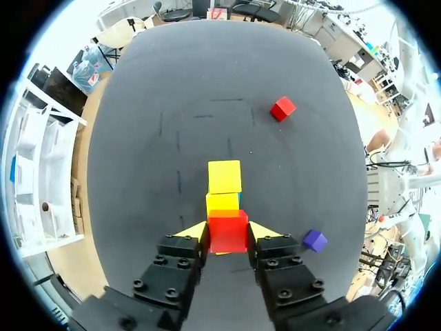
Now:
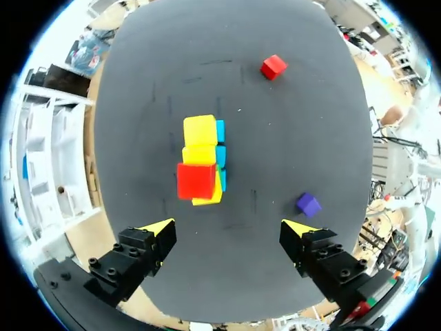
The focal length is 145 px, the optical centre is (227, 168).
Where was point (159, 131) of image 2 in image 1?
[165, 168]
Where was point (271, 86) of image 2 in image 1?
[280, 128]
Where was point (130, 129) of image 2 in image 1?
[132, 162]
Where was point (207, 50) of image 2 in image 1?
[218, 86]
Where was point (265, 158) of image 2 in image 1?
[275, 200]
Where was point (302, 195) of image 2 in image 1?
[309, 232]
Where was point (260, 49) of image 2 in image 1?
[268, 89]
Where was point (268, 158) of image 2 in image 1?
[278, 201]
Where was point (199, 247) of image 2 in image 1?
[204, 289]
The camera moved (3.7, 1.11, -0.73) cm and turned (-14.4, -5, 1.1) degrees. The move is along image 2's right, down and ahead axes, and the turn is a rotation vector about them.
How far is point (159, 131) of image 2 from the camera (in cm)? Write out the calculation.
Match in image 1: (165, 168)
Lens distortion: too large to triangulate
Estimated depth ≈ 22.8 cm
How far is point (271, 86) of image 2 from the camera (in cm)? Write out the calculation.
Match in image 1: (280, 128)
Lens distortion: too large to triangulate
Estimated depth ≈ 21.6 cm
